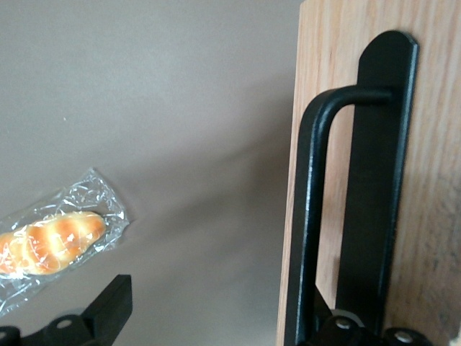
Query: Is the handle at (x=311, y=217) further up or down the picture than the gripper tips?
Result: up
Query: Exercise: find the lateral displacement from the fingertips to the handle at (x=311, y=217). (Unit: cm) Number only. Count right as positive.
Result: +3.9
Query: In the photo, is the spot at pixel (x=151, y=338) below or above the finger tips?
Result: below
